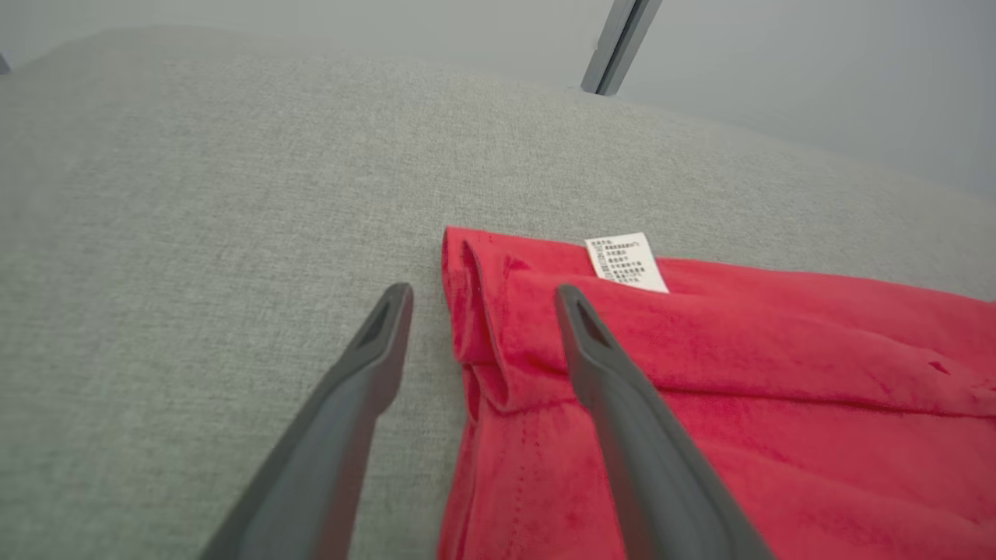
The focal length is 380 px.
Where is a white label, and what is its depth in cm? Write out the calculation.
Position in the image: (624, 263)
Opposite edges: (594, 270), (655, 262)
Size in the image = √((655 - 594)² + (270 - 262)²) = 62 px
Actual size ≈ 2.6 cm
Distance = focal length × actual size / size in the image = 380 × 2.6 / 62 = 15.9 cm
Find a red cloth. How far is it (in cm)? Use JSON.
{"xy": [821, 372], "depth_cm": 14.6}
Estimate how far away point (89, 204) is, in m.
0.152
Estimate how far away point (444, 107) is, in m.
0.253
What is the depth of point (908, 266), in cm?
23.8
